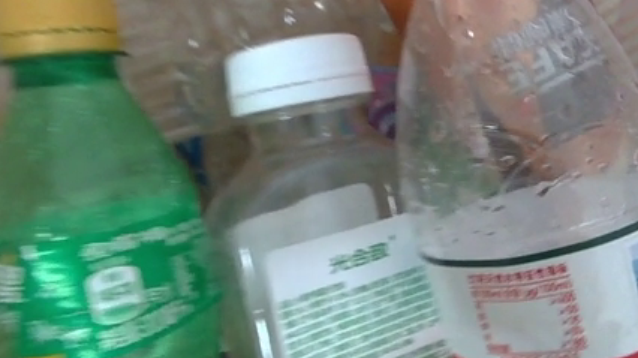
Query: Splitting the picture with one vertical line so the white bottle cap seen at column 295, row 71 and the green bottle seen at column 89, row 241 land on different sides, which side gets the green bottle seen at column 89, row 241: left or right?
Result: Left.
Query: Suppose someone rolled the green bottle seen at column 89, row 241 directly at the white bottle cap seen at column 295, row 71. Would it head toward the left or right of the photo?
Result: Right.
